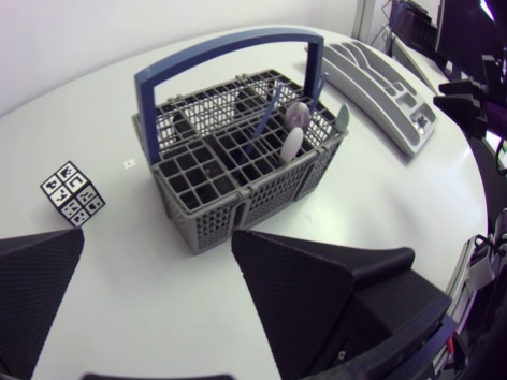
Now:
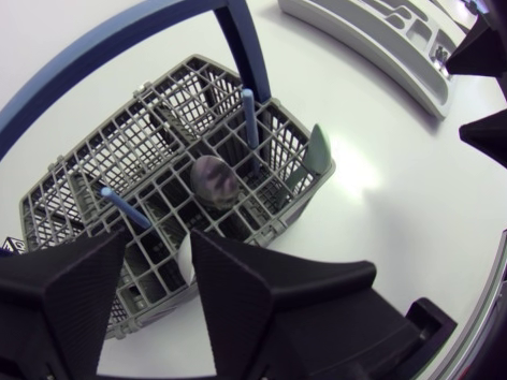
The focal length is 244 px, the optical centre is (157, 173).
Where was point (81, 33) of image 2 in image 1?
[149, 37]
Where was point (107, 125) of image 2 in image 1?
[218, 87]
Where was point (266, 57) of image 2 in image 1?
hidden
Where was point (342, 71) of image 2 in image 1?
hidden
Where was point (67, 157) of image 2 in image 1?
[185, 96]
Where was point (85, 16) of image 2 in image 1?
[158, 24]
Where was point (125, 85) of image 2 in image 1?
[187, 84]
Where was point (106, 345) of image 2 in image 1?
[149, 275]
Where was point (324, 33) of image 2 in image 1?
[337, 90]
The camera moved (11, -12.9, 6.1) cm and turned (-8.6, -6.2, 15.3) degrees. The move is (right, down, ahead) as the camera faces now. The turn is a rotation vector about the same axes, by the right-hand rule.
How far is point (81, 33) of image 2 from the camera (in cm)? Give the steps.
In image 1: (149, 37)
Lens distortion: too large to triangulate
Estimated depth ≈ 50.0 cm
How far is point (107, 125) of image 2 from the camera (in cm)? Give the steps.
In image 1: (218, 87)
Lens distortion: too large to triangulate
Estimated depth ≈ 19.7 cm
